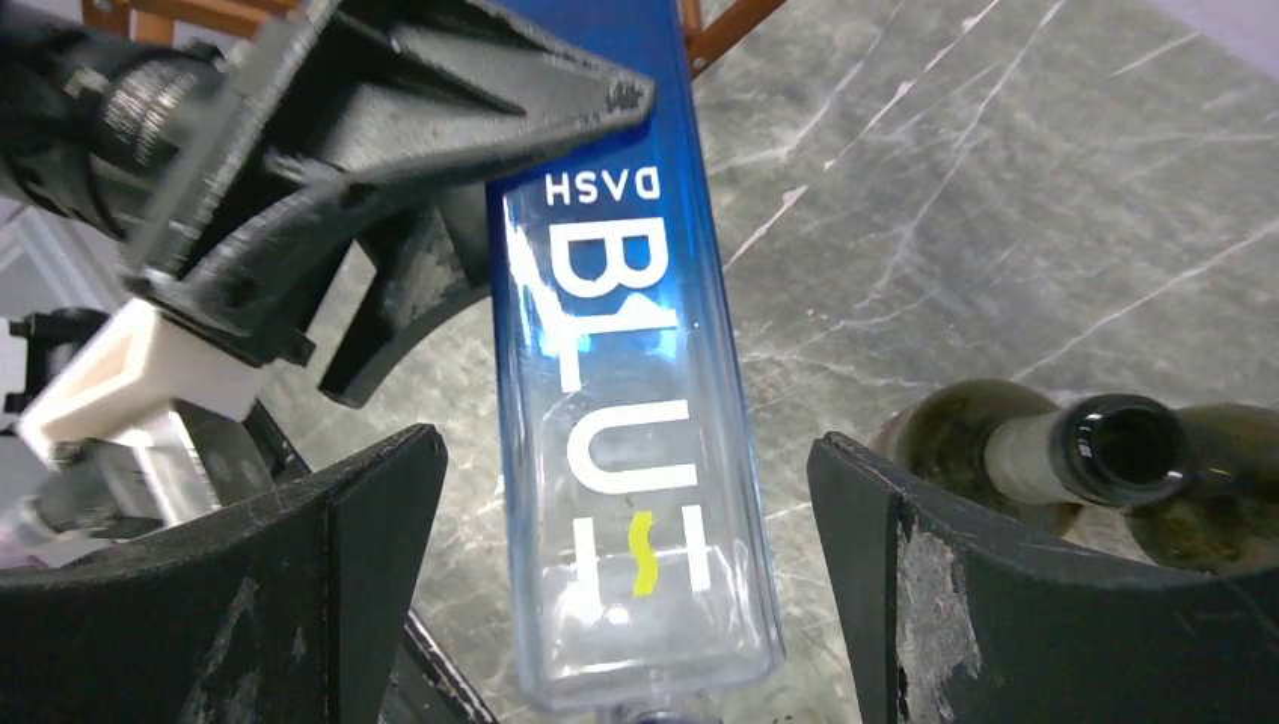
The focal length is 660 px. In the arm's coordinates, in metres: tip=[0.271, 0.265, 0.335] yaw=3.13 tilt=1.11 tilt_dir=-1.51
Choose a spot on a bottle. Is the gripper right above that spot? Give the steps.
Bottle: pixel (1036, 459)
Where the gripper would land: (630, 443)
Offset right in the image ≈ 0.109 m
Offset up in the image ≈ -0.001 m
Image right, in the arm's axes = (cos(yaw), sin(yaw)) = (cos(3.13), sin(3.13)) = (-1.000, 0.012)
Image up, in the arm's axes = (-sin(yaw), cos(yaw)) = (-0.012, -1.000)
Move = offset right * image right + offset up * image up = 0.109 * (-1.000, 0.012) + (-0.001) * (-0.012, -1.000) = (-0.109, 0.002) m
Target = tip + move = (0.271, 0.265) + (-0.109, 0.002) = (0.162, 0.267) m
Length of the move = sqrt((-0.109)^2 + 0.002^2) = 0.109 m
Lined up (within 0.02 m)? 0.109 >= 0.02, so no
